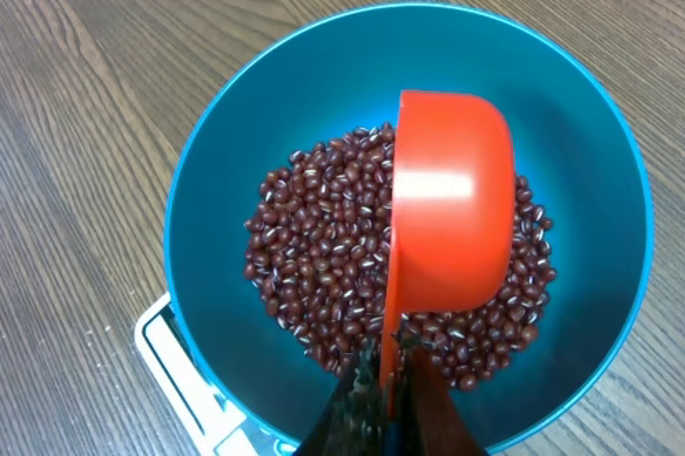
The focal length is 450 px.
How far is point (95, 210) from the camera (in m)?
0.276
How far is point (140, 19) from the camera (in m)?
0.327
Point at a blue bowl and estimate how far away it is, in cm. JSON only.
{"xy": [318, 87], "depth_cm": 20.2}
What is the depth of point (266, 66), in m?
0.180
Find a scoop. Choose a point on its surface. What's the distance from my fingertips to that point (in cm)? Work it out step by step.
Where the fingertips would meet: pixel (401, 370), depth ≈ 9.5 cm
Scoop: pixel (453, 149), depth ≈ 10.4 cm
Ahead = object depth - fingertip depth = 10.4 - 9.5 = 0.9 cm
Right of the fingertips ≈ 1.2 cm
Down from the fingertips ≈ -4.8 cm
Total distance = sqrt(ahead^2 + right^2 + down^2) = sqrt(0.9^2 + 1.2^2 + (-4.8)^2) = 5.0 cm
